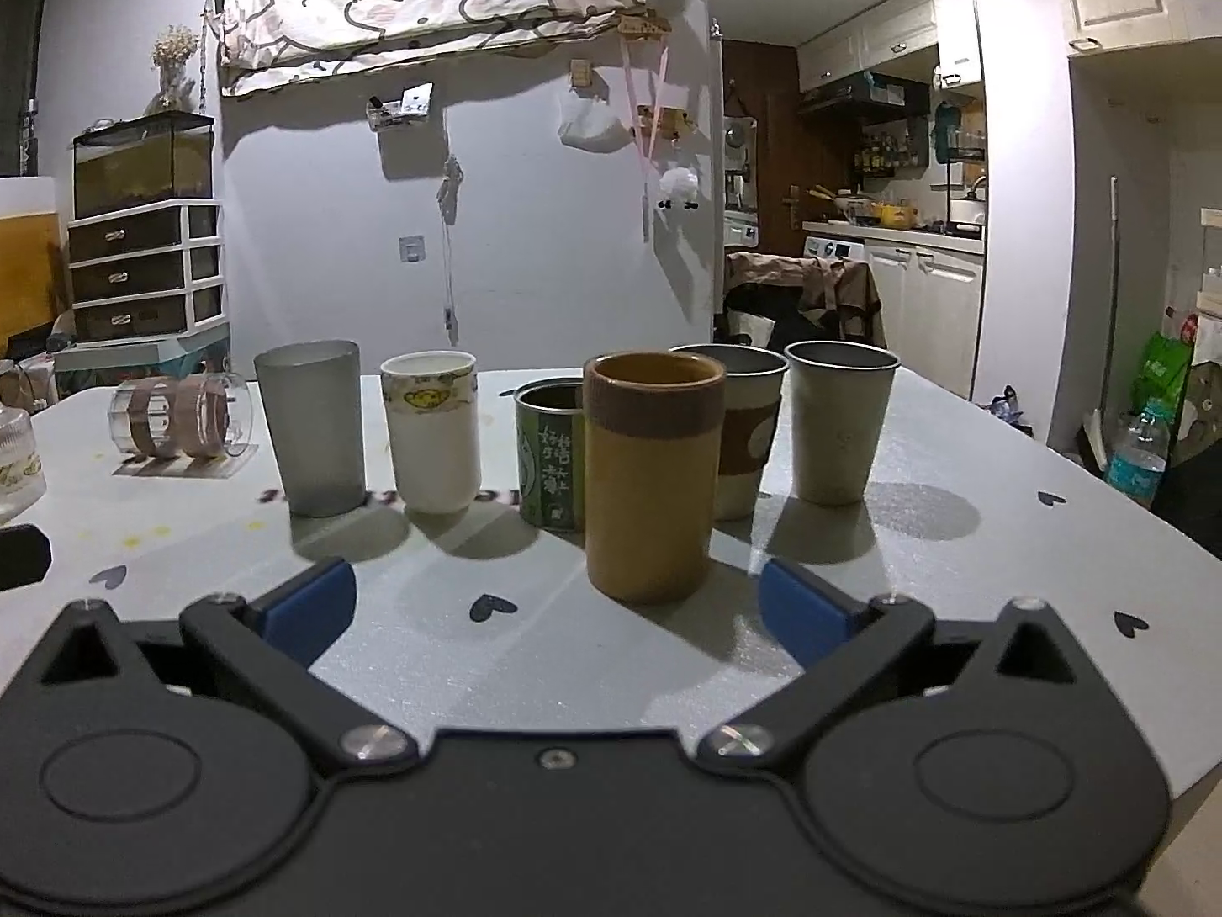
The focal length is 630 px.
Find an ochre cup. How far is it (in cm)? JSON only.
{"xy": [651, 475], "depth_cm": 29.0}
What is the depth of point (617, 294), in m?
1.333
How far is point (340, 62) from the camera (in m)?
1.119
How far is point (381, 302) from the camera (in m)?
1.327
